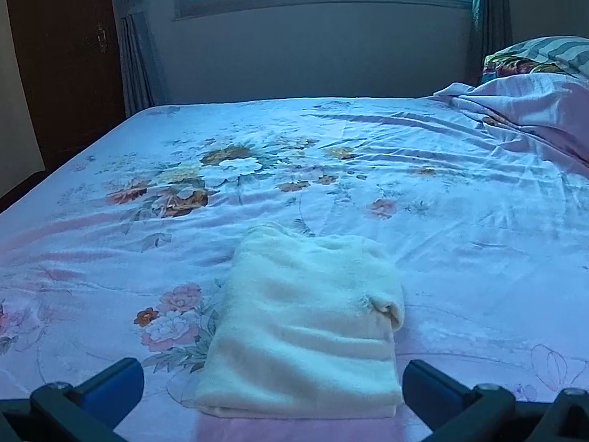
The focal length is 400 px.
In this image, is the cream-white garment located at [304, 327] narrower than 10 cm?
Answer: No.
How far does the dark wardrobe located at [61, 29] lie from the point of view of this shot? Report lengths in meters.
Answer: Around 1.932 m.
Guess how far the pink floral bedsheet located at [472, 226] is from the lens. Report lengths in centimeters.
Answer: 57.7 cm, roughly.
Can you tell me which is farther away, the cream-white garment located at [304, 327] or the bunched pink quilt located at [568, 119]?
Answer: The bunched pink quilt is farther.
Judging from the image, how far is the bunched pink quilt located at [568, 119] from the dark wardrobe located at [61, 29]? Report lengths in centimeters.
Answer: approx 267.2 cm
